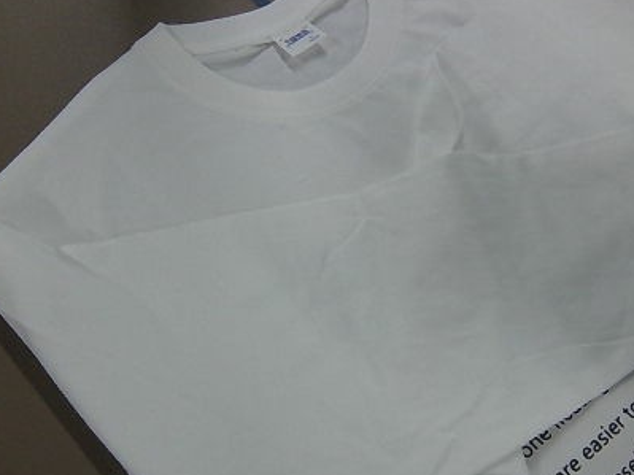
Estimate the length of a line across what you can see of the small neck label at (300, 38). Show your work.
Real span ≈ 3.2 cm
Opposite edges: (280, 48), (321, 30)
Span in the image = sqrt((321 - 280)^2 + (48 - 30)^2) = 45 px
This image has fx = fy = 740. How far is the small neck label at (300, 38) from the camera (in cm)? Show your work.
Distance = focal length * real span / span in the image = 740 * 3.2 / 45 = 52.6 cm
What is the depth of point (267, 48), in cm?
49.8
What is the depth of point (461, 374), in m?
0.418
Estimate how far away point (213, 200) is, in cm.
44.6
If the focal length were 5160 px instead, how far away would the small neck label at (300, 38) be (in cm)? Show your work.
Distance = focal length * real span / span in the image = 5160 * 3.2 / 45 = 366.9 cm
